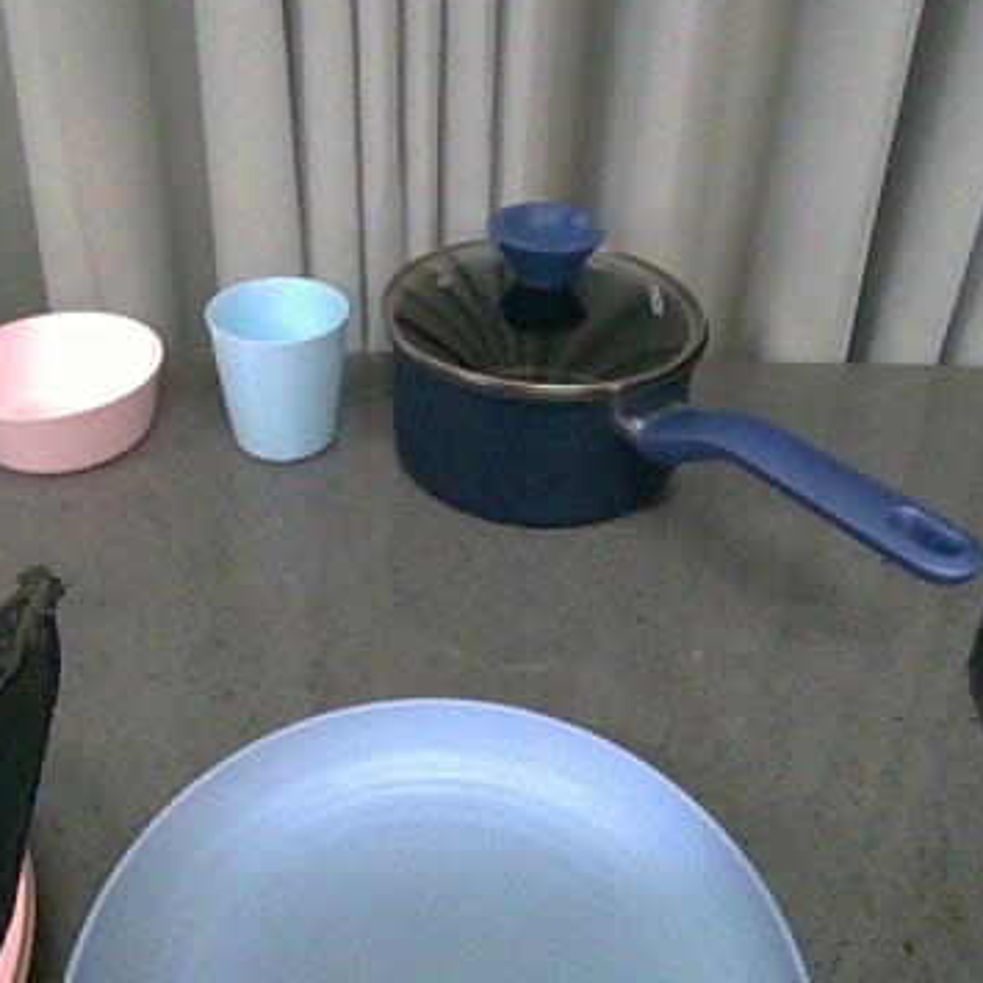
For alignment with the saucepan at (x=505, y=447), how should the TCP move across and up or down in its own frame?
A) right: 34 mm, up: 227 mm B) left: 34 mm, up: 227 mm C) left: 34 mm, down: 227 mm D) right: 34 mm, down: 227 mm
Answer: D)
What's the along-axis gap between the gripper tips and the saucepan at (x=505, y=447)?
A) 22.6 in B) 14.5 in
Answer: B)
